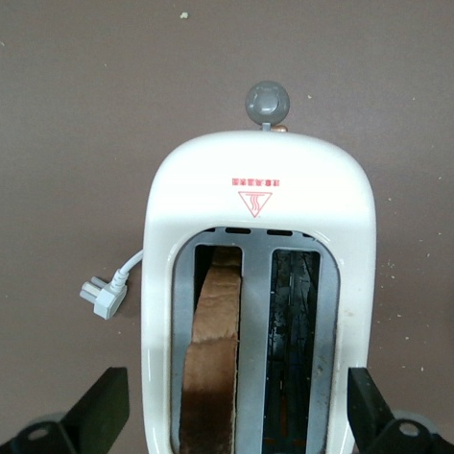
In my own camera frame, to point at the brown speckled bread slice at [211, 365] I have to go up.
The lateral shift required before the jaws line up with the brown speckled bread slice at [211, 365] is 0.3 inches left.
